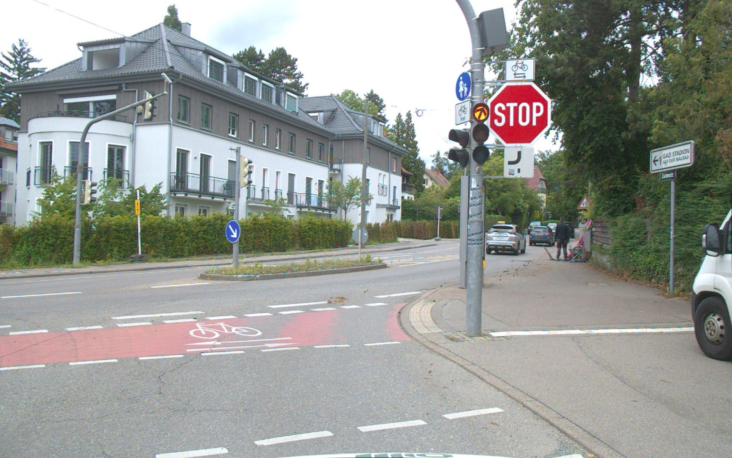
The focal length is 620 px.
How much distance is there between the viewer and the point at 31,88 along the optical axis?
3875 cm

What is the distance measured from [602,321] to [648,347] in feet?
7.10

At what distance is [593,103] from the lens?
18743 millimetres

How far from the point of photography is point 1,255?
23629 mm

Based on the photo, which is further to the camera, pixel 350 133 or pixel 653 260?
pixel 350 133

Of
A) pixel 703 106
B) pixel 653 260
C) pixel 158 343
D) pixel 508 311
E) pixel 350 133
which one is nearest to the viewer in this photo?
pixel 158 343

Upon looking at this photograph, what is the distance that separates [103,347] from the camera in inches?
299

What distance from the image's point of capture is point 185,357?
7040mm

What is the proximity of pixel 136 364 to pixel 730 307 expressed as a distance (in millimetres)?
6818

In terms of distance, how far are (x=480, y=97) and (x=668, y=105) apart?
8485 millimetres

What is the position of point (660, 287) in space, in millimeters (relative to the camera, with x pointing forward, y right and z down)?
(14652, 6867, 1413)

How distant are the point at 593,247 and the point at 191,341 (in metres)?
20.0

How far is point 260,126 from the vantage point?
144 ft

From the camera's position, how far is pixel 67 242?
25.1 meters

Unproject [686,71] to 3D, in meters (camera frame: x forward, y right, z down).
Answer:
(14.00, 7.15, -3.33)

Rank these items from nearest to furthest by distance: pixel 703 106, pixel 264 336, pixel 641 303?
pixel 264 336
pixel 641 303
pixel 703 106

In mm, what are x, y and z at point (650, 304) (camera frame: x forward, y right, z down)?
(12061, 5468, 1475)

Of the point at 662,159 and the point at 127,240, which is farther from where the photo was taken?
the point at 127,240

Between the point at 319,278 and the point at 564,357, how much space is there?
35.6 ft

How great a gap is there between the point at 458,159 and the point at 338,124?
174ft

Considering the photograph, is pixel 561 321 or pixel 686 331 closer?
pixel 686 331

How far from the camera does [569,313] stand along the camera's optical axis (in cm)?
1100

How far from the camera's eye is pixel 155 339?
829cm
